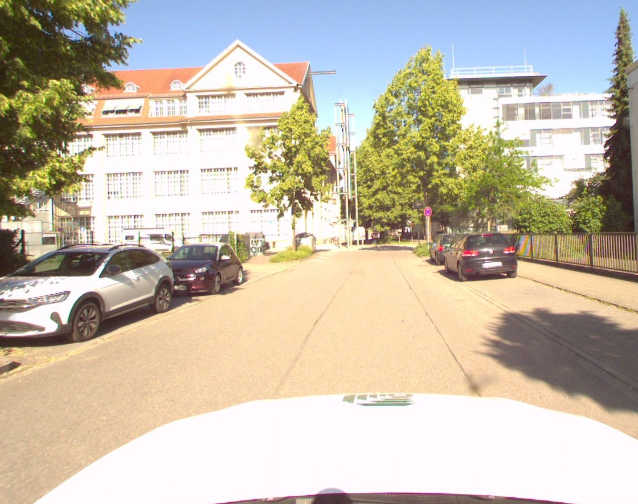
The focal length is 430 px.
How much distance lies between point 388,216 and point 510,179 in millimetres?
13722

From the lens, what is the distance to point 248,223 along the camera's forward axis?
177ft

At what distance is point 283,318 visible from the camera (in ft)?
27.3

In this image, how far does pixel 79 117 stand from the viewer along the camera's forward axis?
23.1ft

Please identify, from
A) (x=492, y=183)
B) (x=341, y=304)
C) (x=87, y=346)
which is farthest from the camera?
(x=492, y=183)

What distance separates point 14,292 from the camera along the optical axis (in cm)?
712

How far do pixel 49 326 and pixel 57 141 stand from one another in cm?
280

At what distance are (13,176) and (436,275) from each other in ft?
39.7

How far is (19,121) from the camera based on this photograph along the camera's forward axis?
669 cm

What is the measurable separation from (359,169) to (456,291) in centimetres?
4063

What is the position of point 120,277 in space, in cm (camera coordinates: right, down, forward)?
(-362, 44, 867)

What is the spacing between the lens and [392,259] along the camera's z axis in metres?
25.1

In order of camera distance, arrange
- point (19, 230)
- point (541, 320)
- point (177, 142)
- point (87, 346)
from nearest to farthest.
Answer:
point (541, 320) → point (87, 346) → point (19, 230) → point (177, 142)

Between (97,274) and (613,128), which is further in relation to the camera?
(613,128)

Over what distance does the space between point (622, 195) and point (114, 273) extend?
915 inches

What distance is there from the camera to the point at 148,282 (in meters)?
9.56

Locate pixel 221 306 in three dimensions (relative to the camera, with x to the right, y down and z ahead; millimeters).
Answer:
(-2155, 1238, 10405)

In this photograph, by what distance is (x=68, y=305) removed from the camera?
729cm

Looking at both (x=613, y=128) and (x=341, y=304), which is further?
(x=613, y=128)

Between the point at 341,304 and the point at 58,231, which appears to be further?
the point at 58,231

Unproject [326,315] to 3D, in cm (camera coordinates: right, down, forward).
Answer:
(20, 119, 832)

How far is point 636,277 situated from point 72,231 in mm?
61297

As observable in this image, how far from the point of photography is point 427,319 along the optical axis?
746 cm
